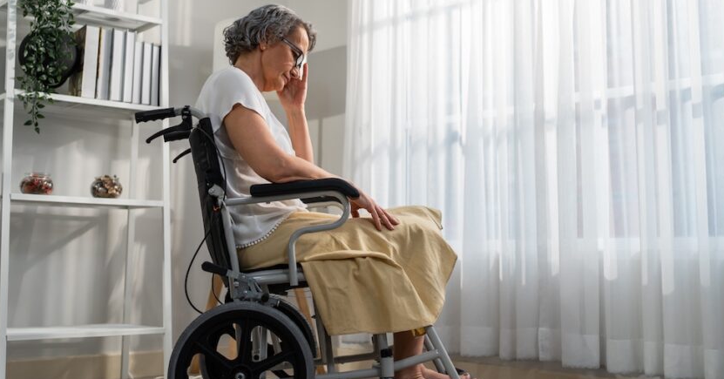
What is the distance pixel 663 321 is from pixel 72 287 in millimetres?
2182

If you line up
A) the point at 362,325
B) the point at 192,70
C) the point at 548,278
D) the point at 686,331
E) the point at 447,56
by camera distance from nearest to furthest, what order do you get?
the point at 362,325 < the point at 686,331 < the point at 548,278 < the point at 447,56 < the point at 192,70

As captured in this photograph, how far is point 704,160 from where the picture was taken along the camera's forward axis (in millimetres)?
2055

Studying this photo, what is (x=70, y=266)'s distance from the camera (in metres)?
3.08

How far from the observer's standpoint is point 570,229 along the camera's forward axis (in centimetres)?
235

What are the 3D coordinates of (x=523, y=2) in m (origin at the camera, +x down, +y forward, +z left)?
(-0.62, 2.59, -0.54)

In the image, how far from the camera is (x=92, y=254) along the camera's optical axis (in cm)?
314

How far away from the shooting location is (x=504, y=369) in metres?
2.68

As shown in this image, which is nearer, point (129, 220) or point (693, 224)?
point (693, 224)

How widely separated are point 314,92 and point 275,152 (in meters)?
1.90

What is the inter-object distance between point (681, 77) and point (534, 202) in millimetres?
605

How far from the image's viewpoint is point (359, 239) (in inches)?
71.1

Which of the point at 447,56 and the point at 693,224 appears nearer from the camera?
the point at 693,224

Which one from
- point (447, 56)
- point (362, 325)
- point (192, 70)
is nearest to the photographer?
point (362, 325)

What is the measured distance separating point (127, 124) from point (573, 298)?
77.2 inches

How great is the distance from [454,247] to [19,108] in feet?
5.54

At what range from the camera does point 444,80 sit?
2.90 meters

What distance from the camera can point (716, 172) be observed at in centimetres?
202

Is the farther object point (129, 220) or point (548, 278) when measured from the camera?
point (129, 220)

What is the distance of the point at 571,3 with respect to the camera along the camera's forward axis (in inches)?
96.5

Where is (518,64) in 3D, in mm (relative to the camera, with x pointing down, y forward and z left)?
(-416, 2574, -520)

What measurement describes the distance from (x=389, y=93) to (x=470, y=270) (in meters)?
0.87

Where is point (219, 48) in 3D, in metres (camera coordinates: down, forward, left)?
(-0.61, 3.40, 0.61)
